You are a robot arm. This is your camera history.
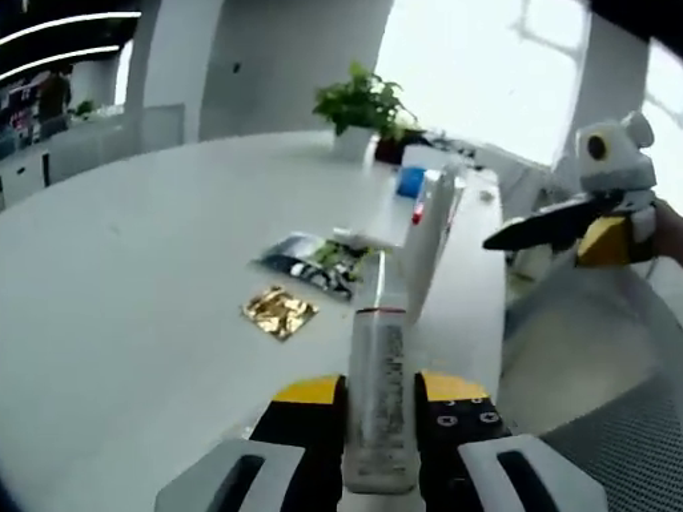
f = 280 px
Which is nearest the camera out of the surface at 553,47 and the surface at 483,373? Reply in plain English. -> Of the surface at 553,47 and the surface at 483,373, the one in front from the camera's view is the surface at 483,373.
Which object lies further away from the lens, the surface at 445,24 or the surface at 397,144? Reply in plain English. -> Comparing the surface at 445,24 with the surface at 397,144, the object at greater depth is the surface at 445,24.
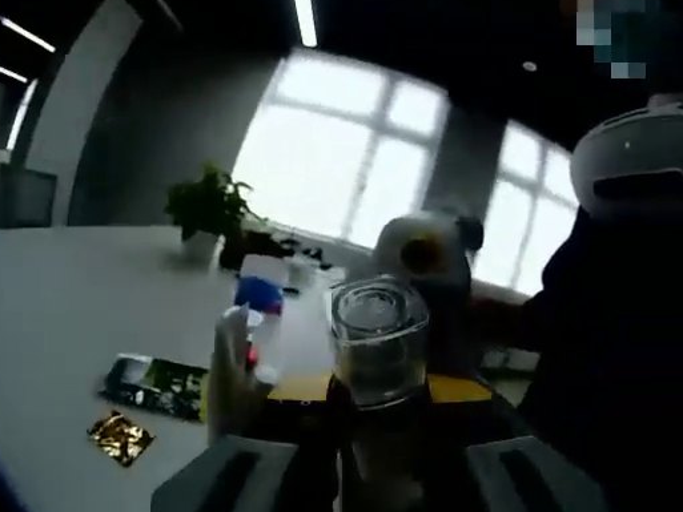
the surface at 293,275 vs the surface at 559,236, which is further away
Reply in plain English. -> From the camera's viewpoint, the farther of the surface at 293,275 and the surface at 559,236 is the surface at 559,236.
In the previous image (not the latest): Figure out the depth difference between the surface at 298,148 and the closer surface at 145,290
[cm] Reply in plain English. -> The depth of the surface at 298,148 exceeds that of the surface at 145,290 by 78 cm.
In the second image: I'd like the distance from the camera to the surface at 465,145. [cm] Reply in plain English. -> Looking through the camera, the surface at 465,145 is about 237 cm away.
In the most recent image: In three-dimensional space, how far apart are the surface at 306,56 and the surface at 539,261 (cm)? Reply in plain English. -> The segment joining the surface at 306,56 and the surface at 539,261 has a length of 323 cm.
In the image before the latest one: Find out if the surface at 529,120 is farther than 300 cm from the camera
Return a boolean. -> false
